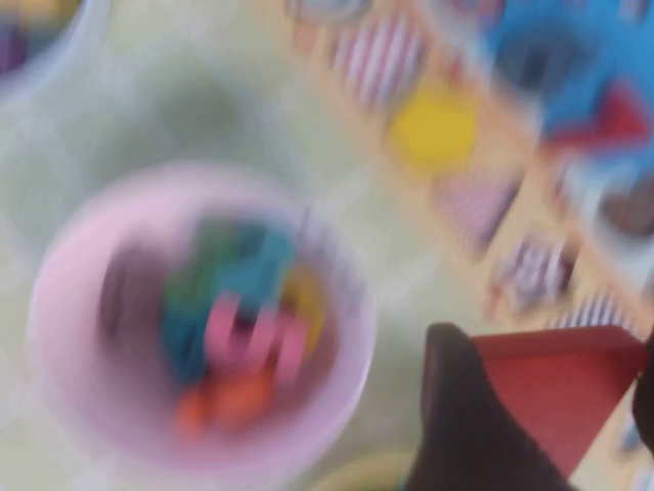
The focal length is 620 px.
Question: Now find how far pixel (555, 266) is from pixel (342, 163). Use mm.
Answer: The distance is about 101 mm.

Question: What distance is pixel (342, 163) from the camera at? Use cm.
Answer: About 26.7 cm from the camera.

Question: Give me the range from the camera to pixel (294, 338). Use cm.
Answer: Around 24.7 cm.

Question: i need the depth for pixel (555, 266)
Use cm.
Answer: The camera is 26.7 cm from pixel (555, 266).

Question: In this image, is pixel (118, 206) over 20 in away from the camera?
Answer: no

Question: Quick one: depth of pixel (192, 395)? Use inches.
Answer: 9.5 in from the camera.

